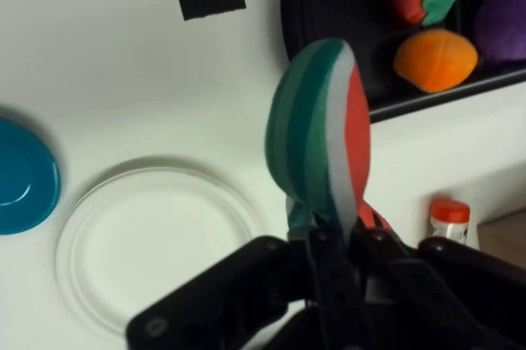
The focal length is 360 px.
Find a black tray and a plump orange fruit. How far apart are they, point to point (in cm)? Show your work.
Black tray: pixel (301, 24), depth ≈ 26.8 cm
Plump orange fruit: pixel (436, 61), depth ≈ 27.3 cm
Gap in the image plane ≈ 10.7 cm
Depth gap = 27.3 - 26.8 = 0.5 cm
Total distance = √(gap in the image plane² + depth gap²) = √(10.7² + 0.5²) = 10.7 cm
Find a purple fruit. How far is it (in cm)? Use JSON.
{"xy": [522, 28], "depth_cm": 27.1}
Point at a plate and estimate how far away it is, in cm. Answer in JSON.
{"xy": [158, 243], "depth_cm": 32.1}
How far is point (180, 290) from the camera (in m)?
0.098
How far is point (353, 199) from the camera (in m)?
0.136
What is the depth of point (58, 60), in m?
0.272
